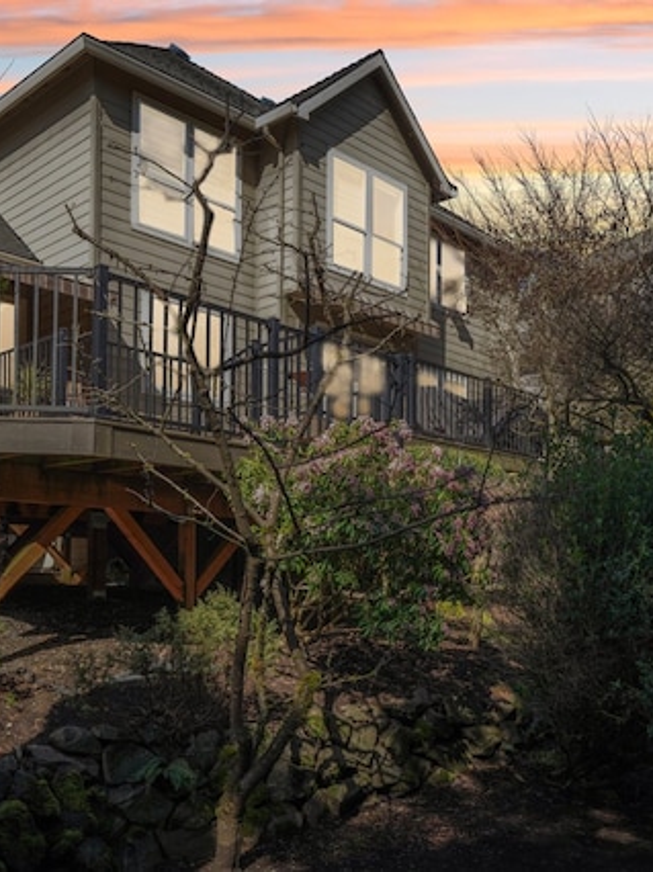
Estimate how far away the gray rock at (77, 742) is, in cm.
702.3
